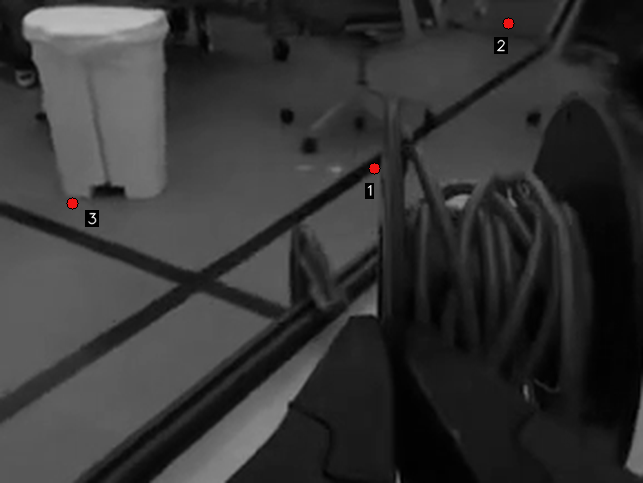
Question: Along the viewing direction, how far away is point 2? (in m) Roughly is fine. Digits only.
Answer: 4.5

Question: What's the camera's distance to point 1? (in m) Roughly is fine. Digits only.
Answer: 2.8

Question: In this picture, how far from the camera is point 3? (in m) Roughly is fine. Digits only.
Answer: 2.5

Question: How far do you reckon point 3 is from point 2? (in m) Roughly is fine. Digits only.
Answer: 3.2

